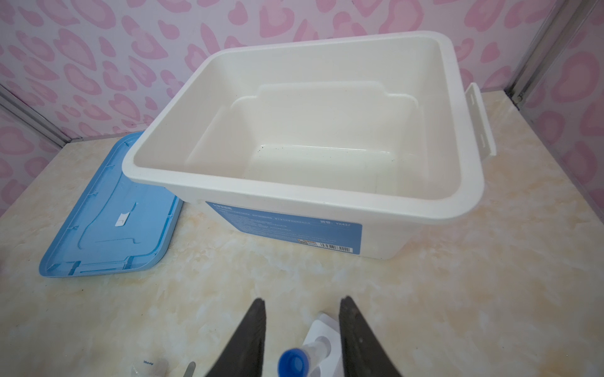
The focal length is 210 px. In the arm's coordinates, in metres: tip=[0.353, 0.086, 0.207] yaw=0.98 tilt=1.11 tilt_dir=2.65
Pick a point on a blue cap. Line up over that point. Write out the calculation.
Blue cap: pixel (294, 364)
Spot straight below the gripper: (328, 333)
Error right in the image ≈ -0.010 m
Error up in the image ≈ -0.019 m
Image right, in the arm's axes = (cos(yaw), sin(yaw)) = (cos(0.98), sin(0.98)) = (0.557, 0.830)
Image up, in the arm's axes = (-sin(yaw), cos(yaw)) = (-0.830, 0.557)
Move = error right · image right + error up · image up = -0.010 · (0.557, 0.830) + (-0.019) · (-0.830, 0.557) = (0.010, -0.019) m
Goal = tip + move = (0.353, 0.086) + (0.010, -0.019) = (0.363, 0.067) m
Length of the move = √(0.010² + (-0.019)²) = 0.021 m
Lined up already (within 0.02 m)? 0.021 ≥ 0.02, so no
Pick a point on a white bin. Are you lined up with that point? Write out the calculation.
White bin: pixel (315, 142)
Spot straight below the gripper: (328, 333)
Error right in the image ≈ -0.002 m
Error up in the image ≈ 0.291 m
Image right, in the arm's axes = (cos(yaw), sin(yaw)) = (cos(0.98), sin(0.98)) = (0.557, 0.830)
Image up, in the arm's axes = (-sin(yaw), cos(yaw)) = (-0.830, 0.557)
Move = error right · image right + error up · image up = -0.002 · (0.557, 0.830) + 0.291 · (-0.830, 0.557) = (-0.243, 0.160) m
Goal = tip + move = (0.353, 0.086) + (-0.243, 0.160) = (0.110, 0.246) m
Length of the move = √((-0.243)² + 0.160²) = 0.291 m
Lined up (within 0.02 m)? 0.291 ≥ 0.02, so no
